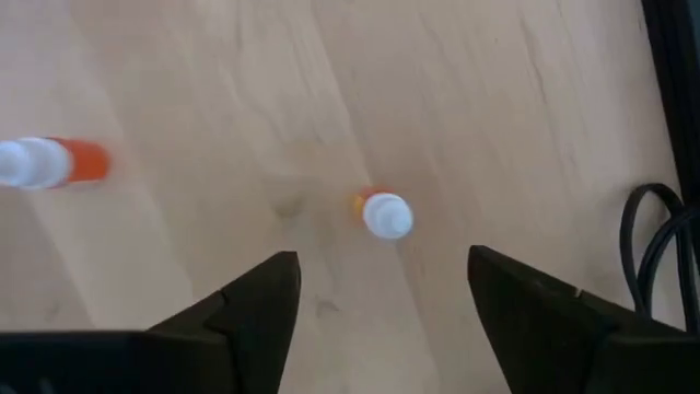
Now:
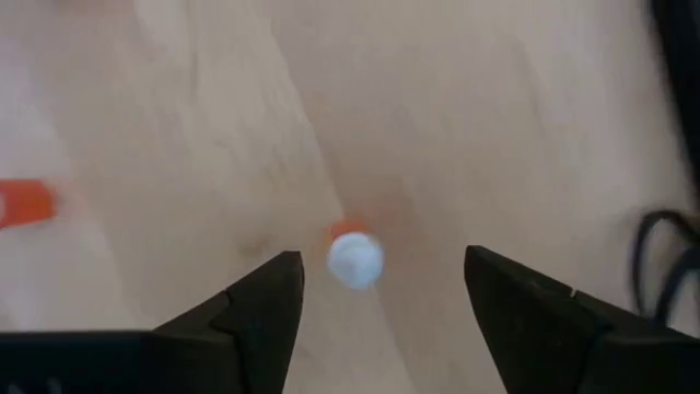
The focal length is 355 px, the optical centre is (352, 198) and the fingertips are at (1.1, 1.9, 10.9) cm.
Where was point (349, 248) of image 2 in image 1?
[383, 205]
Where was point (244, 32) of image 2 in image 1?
[285, 8]
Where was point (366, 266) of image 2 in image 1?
[400, 219]
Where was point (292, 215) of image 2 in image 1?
[324, 180]
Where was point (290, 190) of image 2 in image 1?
[323, 158]
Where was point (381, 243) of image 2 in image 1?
[409, 203]
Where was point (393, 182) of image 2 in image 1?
[416, 152]
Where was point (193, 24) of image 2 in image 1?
out of view
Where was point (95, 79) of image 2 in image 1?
[145, 48]
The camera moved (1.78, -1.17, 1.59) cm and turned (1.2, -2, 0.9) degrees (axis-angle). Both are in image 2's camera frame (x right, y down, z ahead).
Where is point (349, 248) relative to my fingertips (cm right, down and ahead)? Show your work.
In image 1: (383, 205)
Lens distortion: small
Corrected for the turn = (383, 205) rotated by (-1.2, 2, -0.9) degrees = (396, 212)
Parallax in x = 396 − 349 = 47 px
Pixels from centre = 396 − 352 = 44 px
Depth = (focal length × move right − pixels from centre × move ahead) ÷ parallax = (355 × 1.78 − 44 × 1.59) ÷ 47 = (631.9 − 69.96) ÷ 47 = 561.94 ÷ 47 = 12.0 cm
Right of the camera = (x − centre x) × depth ÷ focal length = (349 − 352) × 12.0 ÷ 355 = -0.1 cm
Down from the camera = (y − centre y) × depth ÷ focal length = (248 − 198) × 12.0 ÷ 355 = 1.7 cm
Offset = (right, down, depth) − fingertips = (-0.1, 1.7, 12.0) − (1.1, 1.9, 10.9) = (-1.2, -0.2, 1.1) cm
Would the fingertips close on that exact spot? maybe
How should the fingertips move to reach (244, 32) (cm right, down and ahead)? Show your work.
In image 1: (285, 8)
Lens distortion: small
Corrected for the turn = (285, 8) rotated by (-1.2, 2, -0.9) degrees = (296, 20)
Parallax in x = 296 − 244 = 52 px
Pixels from centre = 296 − 352 = -56 px
Depth = (focal length × move right − pixels from centre × move ahead) ÷ parallax = (355 × 1.78 − (-56) × 1.59) ÷ 52 = (631.9 − (-89.04)) ÷ 52 = 720.94 ÷ 52 = 13.9 cm
Right of the camera = (x − centre x) × depth ÷ focal length = (244 − 352) × 13.9 ÷ 355 = -4.2 cm
Down from the camera = (y − centre y) × depth ÷ focal length = (32 − 198) × 13.9 ÷ 355 = -6.5 cm
Offset = (right, down, depth) − fingertips = (-4.2, -6.5, 13.9) − (1.1, 1.9, 10.9) = (-5.3, -8.4, 3.0) cm
Would the fingertips close on that exact spot? no
